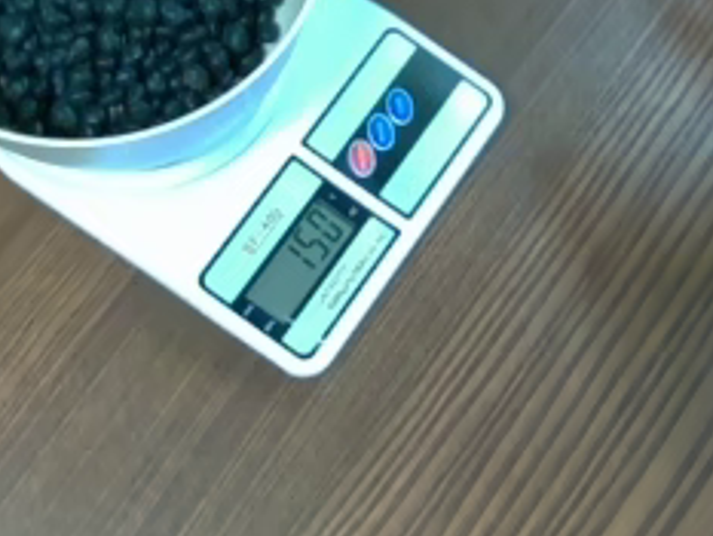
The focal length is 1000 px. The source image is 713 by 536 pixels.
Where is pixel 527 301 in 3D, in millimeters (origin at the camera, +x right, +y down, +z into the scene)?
(72, 15, 423)

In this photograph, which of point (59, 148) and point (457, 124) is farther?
point (457, 124)

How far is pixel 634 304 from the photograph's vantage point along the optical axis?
425 mm

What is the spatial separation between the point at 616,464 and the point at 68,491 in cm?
22.2

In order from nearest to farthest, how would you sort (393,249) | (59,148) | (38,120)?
(59,148)
(38,120)
(393,249)

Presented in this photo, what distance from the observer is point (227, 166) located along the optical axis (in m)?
0.409

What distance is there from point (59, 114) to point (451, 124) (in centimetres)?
16.0

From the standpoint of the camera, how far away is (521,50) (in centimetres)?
45.8

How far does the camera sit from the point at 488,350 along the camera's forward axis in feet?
1.365

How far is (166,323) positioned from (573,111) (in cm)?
20.2

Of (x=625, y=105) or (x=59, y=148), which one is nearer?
(x=59, y=148)

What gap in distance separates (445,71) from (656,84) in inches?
3.95

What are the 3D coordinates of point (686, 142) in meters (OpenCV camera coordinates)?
(0.146, -0.055, 0.448)

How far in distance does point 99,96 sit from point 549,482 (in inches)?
9.20

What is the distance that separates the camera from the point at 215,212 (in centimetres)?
40.4

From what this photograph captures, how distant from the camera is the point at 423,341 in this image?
41.6 cm

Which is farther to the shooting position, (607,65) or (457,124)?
(607,65)

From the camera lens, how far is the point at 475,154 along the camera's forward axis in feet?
1.393

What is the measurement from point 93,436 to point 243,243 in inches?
3.92

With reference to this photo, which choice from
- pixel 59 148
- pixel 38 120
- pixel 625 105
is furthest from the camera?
pixel 625 105

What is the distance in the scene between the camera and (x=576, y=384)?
1.357 ft

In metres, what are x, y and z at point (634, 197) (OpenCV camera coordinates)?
(0.121, -0.030, 0.439)

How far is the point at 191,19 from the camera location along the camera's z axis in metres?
0.385
